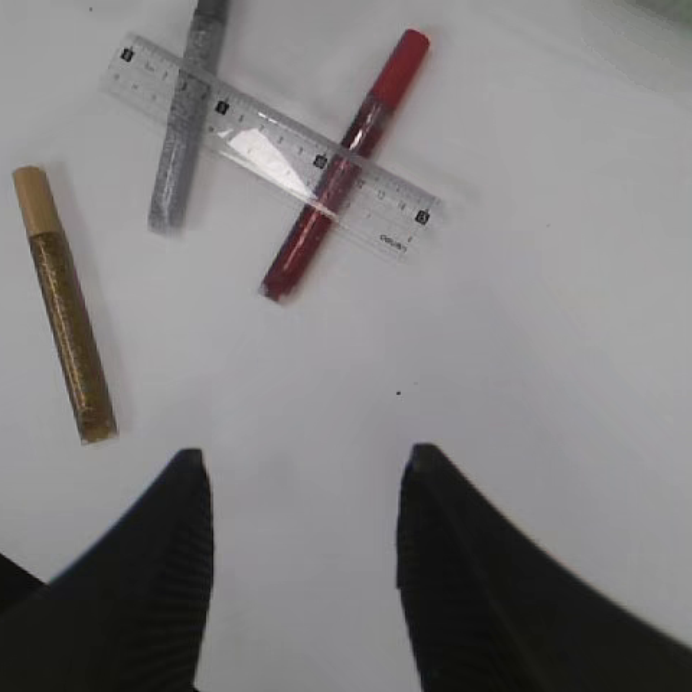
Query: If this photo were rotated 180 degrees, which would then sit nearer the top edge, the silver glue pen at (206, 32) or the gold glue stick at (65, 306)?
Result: the gold glue stick
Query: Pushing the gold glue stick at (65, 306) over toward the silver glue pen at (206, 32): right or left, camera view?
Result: right
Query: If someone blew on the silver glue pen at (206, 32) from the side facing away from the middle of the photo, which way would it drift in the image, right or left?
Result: right
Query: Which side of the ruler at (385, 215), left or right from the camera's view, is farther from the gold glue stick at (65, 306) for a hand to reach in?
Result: right
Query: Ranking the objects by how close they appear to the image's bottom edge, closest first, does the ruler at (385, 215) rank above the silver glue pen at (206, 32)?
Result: yes
